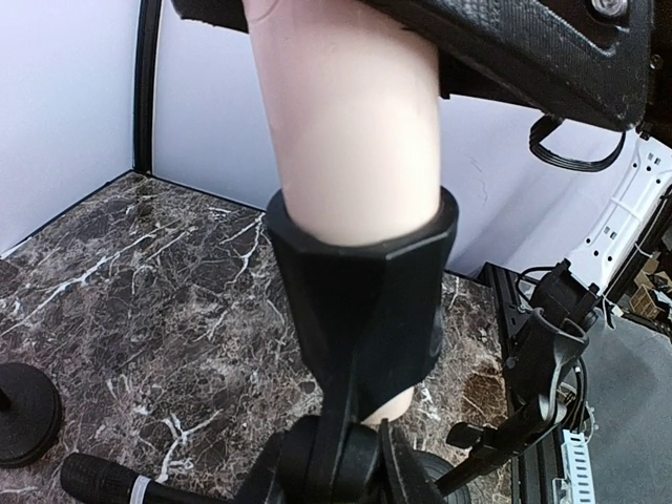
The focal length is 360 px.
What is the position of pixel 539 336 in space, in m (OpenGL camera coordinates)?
(0.118, -0.046, -0.174)

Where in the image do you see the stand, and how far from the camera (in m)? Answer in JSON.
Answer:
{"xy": [334, 450], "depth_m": 0.063}

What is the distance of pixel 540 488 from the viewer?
28.6 cm

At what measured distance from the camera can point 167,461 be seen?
25.5cm

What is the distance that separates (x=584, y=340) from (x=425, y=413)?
23.1 centimetres

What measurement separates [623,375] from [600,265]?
297 mm

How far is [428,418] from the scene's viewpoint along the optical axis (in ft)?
1.141

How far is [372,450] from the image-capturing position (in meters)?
0.066

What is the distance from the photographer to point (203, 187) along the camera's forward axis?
697 millimetres

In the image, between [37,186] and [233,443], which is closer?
[233,443]

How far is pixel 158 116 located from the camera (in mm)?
635

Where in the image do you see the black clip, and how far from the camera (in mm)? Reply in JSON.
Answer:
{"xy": [362, 285], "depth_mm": 64}

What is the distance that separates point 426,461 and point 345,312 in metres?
0.302

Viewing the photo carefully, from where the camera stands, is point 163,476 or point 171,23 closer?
point 163,476

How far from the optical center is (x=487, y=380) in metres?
0.405

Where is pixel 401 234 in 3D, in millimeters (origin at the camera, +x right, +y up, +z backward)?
(13, 3, -63)

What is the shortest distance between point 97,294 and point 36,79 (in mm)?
331

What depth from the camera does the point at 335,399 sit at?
0.231 ft

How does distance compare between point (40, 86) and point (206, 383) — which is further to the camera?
point (40, 86)
